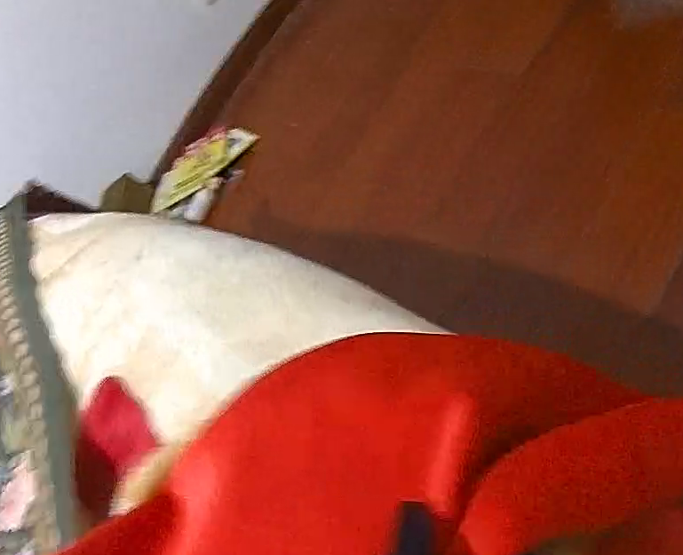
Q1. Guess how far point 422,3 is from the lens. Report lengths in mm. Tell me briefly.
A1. Approximately 1104 millimeters.

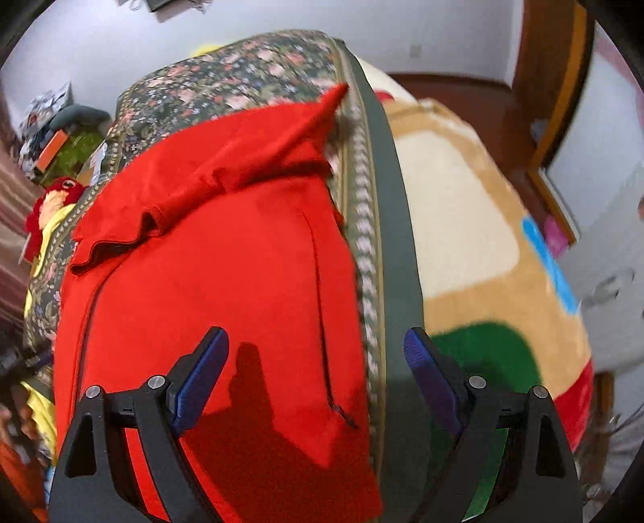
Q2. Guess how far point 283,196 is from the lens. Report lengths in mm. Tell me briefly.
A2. Approximately 183 millimeters.

